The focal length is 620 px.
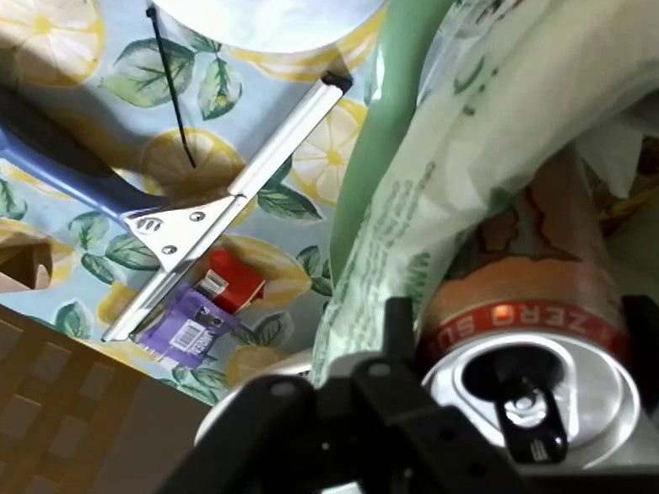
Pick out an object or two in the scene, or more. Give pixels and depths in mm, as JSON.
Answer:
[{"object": "opened can", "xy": [526, 318], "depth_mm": 132}]

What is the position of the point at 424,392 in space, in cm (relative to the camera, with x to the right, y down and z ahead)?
(1.7, 2.7, 11.1)

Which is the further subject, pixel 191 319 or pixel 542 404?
pixel 191 319

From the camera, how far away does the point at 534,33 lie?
130mm

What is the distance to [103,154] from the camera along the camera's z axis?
41.4cm

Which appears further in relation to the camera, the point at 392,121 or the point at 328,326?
the point at 392,121

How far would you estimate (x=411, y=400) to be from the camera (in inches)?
4.24

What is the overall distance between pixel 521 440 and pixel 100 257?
1.296 ft

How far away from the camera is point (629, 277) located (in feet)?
0.997

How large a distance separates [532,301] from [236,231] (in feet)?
1.077

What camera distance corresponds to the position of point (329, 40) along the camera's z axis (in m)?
0.323

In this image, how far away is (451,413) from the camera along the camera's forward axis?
98 millimetres

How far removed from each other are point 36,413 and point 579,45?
713mm

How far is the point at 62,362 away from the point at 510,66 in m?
0.716

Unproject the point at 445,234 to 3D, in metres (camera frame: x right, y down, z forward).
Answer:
(0.029, -0.003, 0.151)

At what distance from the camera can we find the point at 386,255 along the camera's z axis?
16.2 cm

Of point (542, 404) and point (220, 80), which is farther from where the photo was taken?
point (220, 80)

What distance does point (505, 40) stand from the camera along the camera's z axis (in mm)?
138
